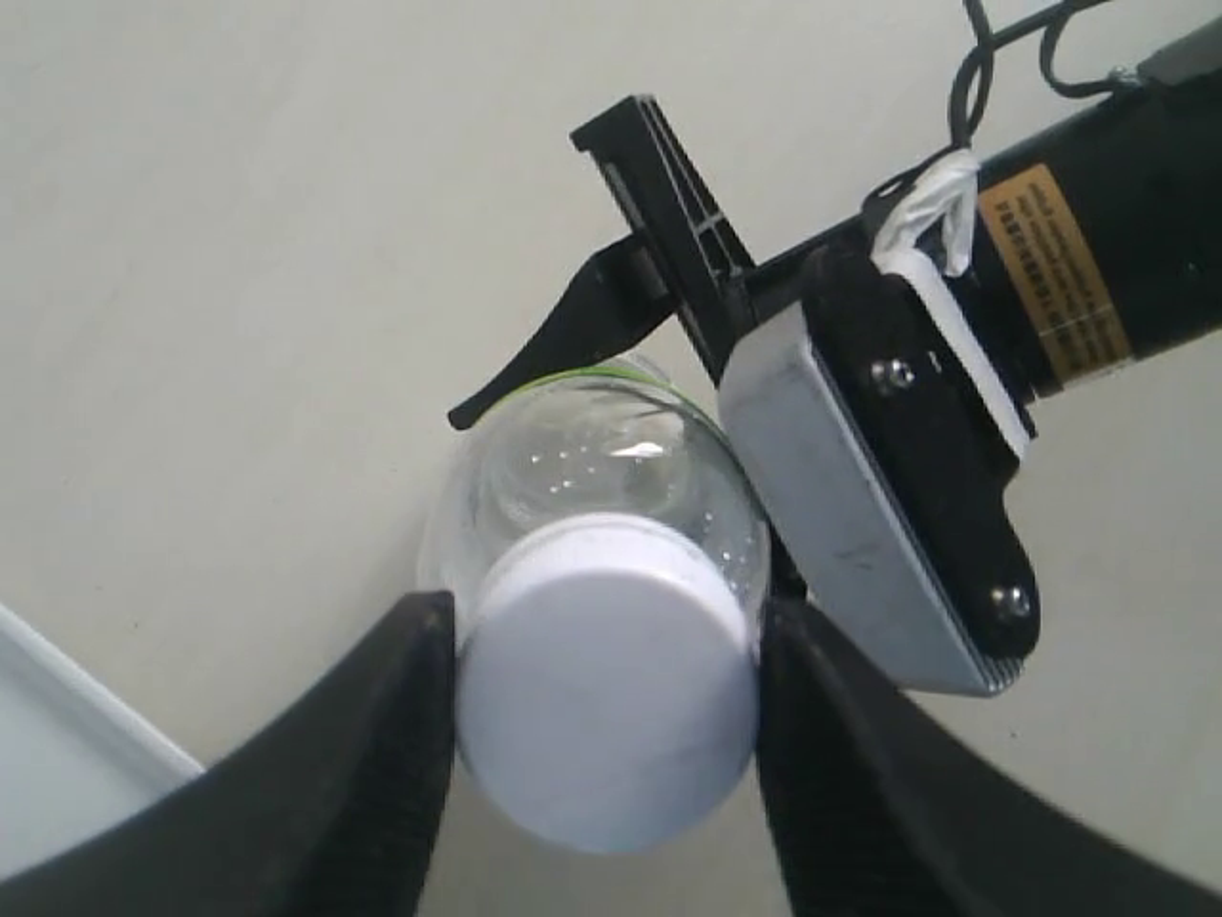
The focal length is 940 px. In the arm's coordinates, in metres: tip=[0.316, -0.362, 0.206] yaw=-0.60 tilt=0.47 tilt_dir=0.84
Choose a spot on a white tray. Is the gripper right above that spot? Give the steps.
White tray: at (83, 763)
Spot straight below the gripper: (568, 567)
Offset right in the picture ≈ -0.166 m
Offset up in the picture ≈ -0.067 m
Picture right, in the arm's axes = (cos(yaw), sin(yaw)) = (cos(-0.60), sin(-0.60)) = (0.825, -0.565)
Picture up, in the arm's axes = (-sin(yaw), cos(yaw)) = (0.565, 0.825)
Move = offset right * picture right + offset up * picture up = -0.166 * (0.825, -0.565) + (-0.067) * (0.565, 0.825) = (-0.175, 0.039) m
Target = tip + move = (0.316, -0.362) + (-0.175, 0.039) = (0.141, -0.323) m
Length of the move = sqrt((-0.175)^2 + 0.039^2) = 0.179 m
Lined up (within 0.02 m)? 0.179 >= 0.02, so no
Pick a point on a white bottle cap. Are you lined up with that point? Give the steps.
White bottle cap: at (592, 625)
Spot straight below the gripper: (568, 567)
Offset right in the picture ≈ -0.004 m
Offset up in the picture ≈ 0.006 m, ignoring height (the point only appears below the landing spot because of the viewpoint)
Picture right, in the arm's axes = (cos(yaw), sin(yaw)) = (cos(-0.60), sin(-0.60)) = (0.825, -0.565)
Picture up, in the arm's axes = (-sin(yaw), cos(yaw)) = (0.565, 0.825)
Move = offset right * picture right + offset up * picture up = -0.004 * (0.825, -0.565) + 0.006 * (0.565, 0.825) = (0.000, 0.007) m
Target = tip + move = (0.316, -0.362) + (0.000, 0.007) = (0.316, -0.355) m
Length of the move = sqrt(0.000^2 + 0.007^2) = 0.007 m
Lined up (within 0.02 m)? 0.007 < 0.02, so yes
